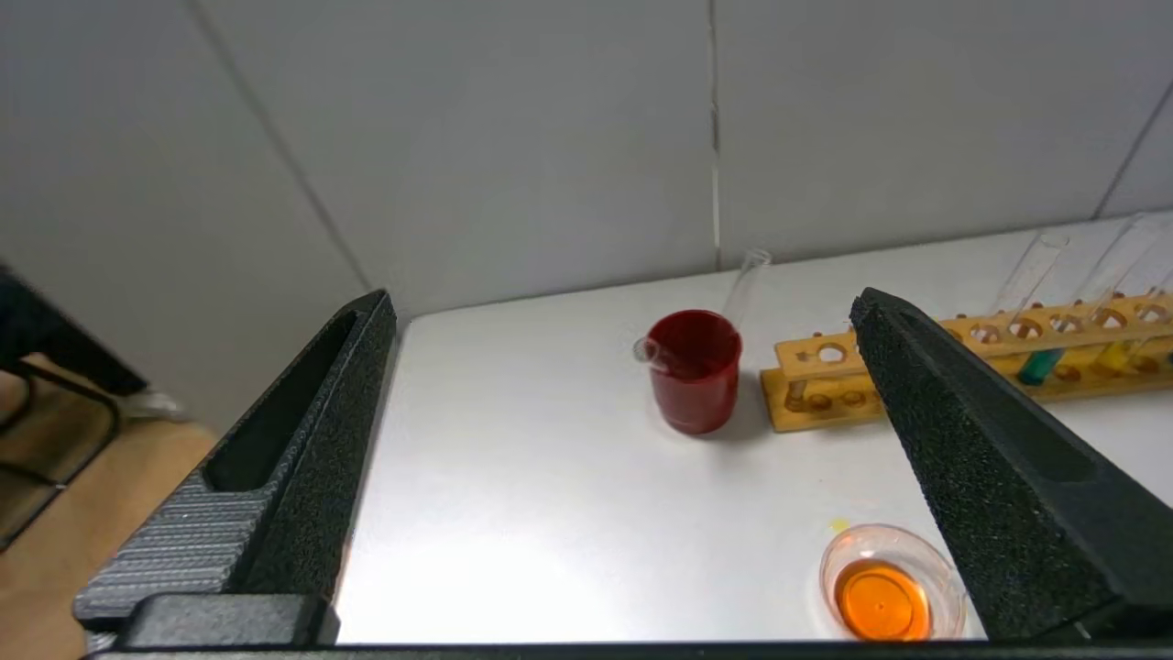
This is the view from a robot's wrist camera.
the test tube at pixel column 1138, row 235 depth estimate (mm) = 590
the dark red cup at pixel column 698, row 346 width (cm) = 7
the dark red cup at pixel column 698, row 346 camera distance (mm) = 553
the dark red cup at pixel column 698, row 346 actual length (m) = 0.11
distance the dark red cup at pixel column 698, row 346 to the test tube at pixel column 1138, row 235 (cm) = 47
